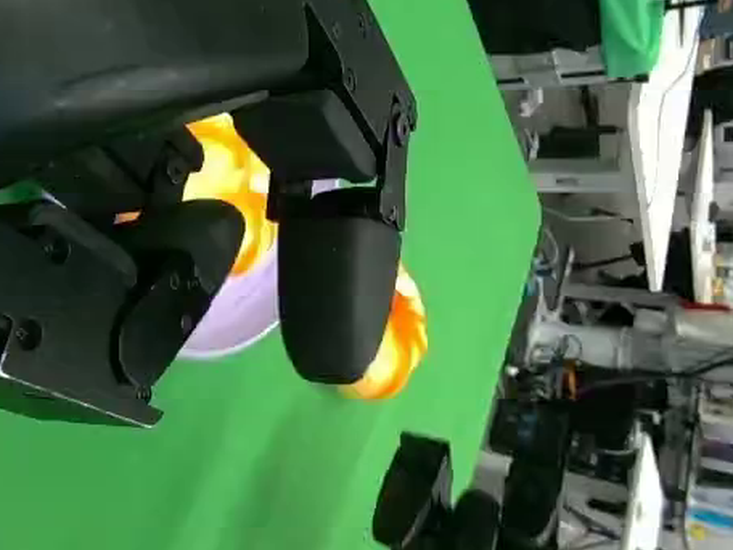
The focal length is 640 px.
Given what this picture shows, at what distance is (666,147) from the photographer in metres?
1.453

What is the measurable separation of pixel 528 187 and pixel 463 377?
274 millimetres

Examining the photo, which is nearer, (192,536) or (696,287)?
(192,536)

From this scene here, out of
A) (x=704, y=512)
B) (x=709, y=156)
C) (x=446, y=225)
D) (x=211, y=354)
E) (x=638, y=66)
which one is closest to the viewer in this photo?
(x=211, y=354)

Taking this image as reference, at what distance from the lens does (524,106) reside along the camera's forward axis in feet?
9.673

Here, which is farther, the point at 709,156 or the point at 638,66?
the point at 709,156

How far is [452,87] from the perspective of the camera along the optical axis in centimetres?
59.3

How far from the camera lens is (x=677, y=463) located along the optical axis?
321.2 cm

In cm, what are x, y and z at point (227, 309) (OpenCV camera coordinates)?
(-7.8, 1.9, 35.0)

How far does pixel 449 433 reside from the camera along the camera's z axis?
2.076 ft

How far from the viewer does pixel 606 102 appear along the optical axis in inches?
152.44

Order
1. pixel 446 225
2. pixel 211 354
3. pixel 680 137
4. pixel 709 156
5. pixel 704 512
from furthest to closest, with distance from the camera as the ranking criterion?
pixel 704 512 > pixel 709 156 > pixel 680 137 > pixel 446 225 > pixel 211 354

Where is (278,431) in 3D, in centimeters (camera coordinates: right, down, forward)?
(-5.6, 10.0, 40.5)

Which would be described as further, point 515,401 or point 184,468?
point 515,401

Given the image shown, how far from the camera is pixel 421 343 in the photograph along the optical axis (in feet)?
1.533

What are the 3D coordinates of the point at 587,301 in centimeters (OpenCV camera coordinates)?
(128.3, 15.2, 380.5)

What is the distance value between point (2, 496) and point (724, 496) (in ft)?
11.980

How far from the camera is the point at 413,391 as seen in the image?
1.844 feet

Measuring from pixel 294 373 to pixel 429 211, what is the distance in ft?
0.726

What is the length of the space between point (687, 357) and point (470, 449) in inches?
97.56

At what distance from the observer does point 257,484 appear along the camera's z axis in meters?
0.389

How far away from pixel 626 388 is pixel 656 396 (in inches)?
8.60

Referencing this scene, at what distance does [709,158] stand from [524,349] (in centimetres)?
115.8
